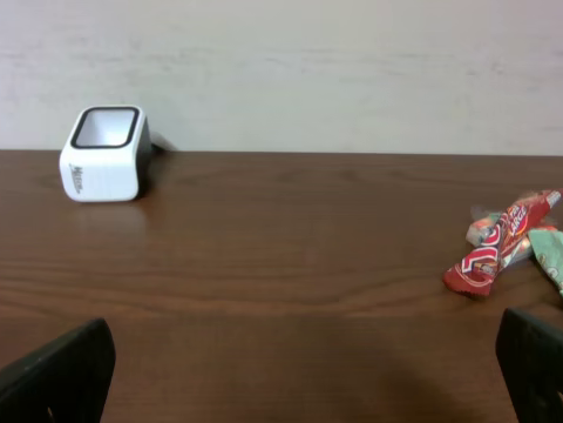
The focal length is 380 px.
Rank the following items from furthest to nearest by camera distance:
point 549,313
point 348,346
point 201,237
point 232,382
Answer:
point 201,237 → point 549,313 → point 348,346 → point 232,382

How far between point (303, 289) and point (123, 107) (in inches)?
13.70

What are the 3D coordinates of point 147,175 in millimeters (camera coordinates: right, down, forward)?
(-188, -50, 541)

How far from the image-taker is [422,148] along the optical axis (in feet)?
1.98

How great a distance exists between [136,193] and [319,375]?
31.5 cm

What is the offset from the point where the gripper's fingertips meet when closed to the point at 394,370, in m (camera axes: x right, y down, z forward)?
(0.079, 0.082, 0.181)

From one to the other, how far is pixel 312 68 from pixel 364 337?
15.36 inches

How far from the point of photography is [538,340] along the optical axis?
7.8 cm

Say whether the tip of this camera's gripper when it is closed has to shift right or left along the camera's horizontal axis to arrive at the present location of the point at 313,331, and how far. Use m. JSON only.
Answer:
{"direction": "right", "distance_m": 0.022}

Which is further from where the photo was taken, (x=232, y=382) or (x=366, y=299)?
(x=366, y=299)

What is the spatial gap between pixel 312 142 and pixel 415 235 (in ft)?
0.81

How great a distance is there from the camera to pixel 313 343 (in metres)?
0.30

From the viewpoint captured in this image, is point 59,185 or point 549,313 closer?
point 549,313

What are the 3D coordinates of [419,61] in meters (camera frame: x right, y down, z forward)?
(0.198, -0.215, 0.536)

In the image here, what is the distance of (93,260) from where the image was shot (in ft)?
1.26

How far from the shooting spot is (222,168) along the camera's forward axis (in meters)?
0.56

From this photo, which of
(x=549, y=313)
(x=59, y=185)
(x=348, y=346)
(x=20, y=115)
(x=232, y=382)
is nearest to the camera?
(x=232, y=382)

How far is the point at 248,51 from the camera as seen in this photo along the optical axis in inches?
20.97

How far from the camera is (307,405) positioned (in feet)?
0.83

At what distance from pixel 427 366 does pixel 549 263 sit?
181mm

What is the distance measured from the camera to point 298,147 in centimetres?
60.6

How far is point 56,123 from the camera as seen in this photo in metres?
0.59

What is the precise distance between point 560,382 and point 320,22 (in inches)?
20.75

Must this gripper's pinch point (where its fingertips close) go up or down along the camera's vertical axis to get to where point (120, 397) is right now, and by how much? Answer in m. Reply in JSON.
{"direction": "down", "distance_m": 0.091}

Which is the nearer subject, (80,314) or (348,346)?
(348,346)

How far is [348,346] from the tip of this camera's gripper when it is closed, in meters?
0.22

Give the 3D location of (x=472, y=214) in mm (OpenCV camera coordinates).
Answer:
(233, 4, 455)
